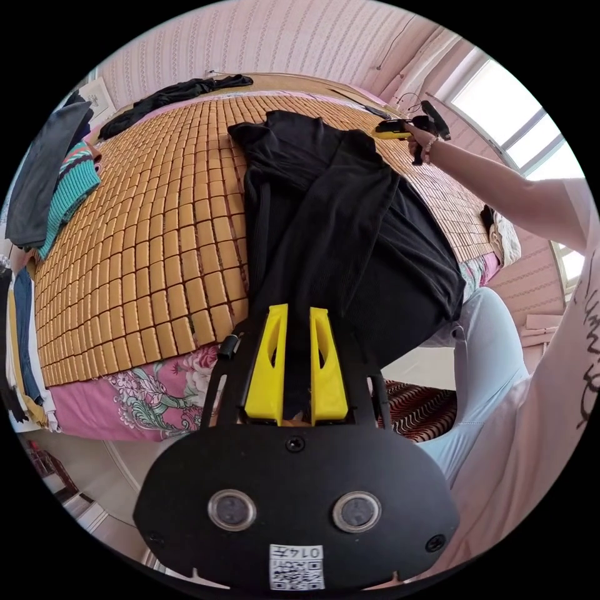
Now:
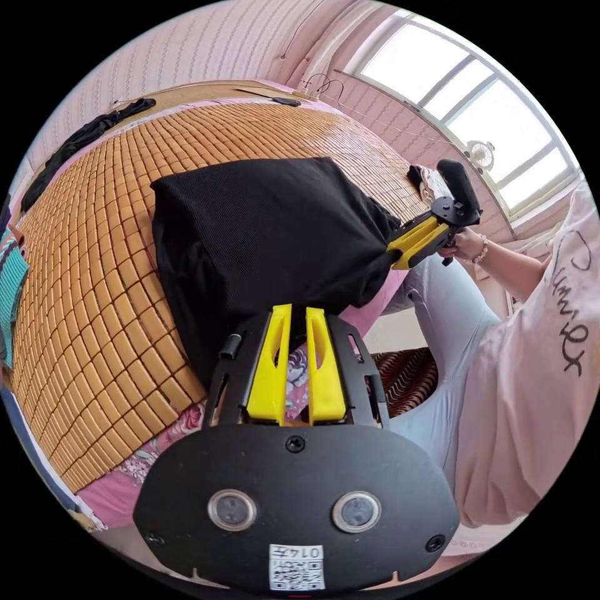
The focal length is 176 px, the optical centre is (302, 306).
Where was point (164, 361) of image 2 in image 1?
[205, 293]
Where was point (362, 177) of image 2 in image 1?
[437, 200]
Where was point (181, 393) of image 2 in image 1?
[208, 328]
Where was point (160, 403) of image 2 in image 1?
[183, 330]
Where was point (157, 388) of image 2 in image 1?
[187, 315]
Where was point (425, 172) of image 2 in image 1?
[497, 215]
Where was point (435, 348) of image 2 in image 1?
[463, 390]
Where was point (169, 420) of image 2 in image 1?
[184, 349]
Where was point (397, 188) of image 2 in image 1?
[468, 222]
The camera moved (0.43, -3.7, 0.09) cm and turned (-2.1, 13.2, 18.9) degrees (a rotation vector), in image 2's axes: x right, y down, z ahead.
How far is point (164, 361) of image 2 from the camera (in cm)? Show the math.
In image 1: (205, 293)
Lens distortion: too large to triangulate
Depth by eye ~ 14.8 cm
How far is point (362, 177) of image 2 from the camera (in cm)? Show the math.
In image 1: (437, 200)
Lens distortion: too large to triangulate
Depth by eye ~ 40.8 cm
